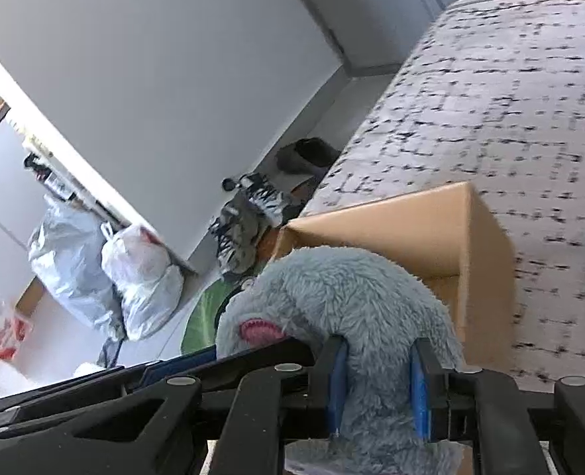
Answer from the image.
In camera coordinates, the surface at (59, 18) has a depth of 1133 millimetres.
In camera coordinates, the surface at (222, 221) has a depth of 1418 millimetres.
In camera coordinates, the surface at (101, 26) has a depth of 1213 millimetres.
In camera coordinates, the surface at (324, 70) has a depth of 1740 millimetres.
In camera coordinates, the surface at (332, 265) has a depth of 159 millimetres.
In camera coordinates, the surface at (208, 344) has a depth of 1288 millimetres.
